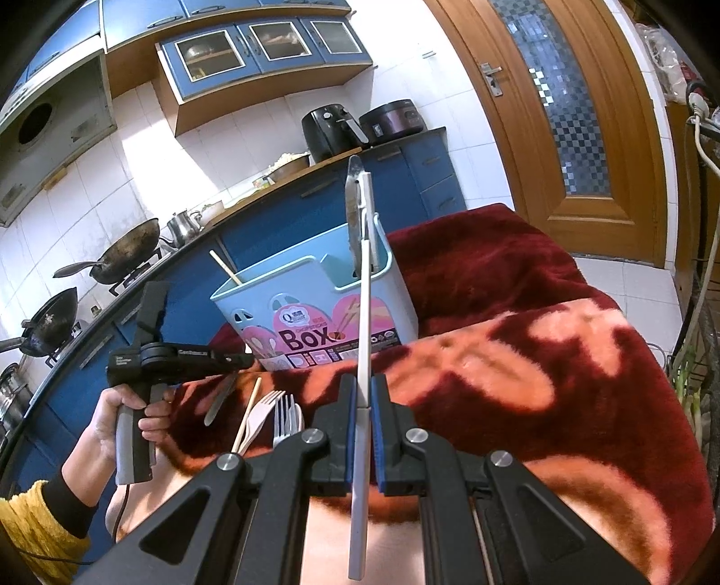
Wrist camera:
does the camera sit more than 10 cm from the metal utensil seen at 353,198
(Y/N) Y
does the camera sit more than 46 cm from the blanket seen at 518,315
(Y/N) N
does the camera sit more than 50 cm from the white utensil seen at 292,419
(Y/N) N
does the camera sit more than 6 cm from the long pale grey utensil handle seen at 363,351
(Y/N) Y
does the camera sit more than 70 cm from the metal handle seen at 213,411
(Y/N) N
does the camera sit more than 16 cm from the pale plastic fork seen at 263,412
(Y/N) Y
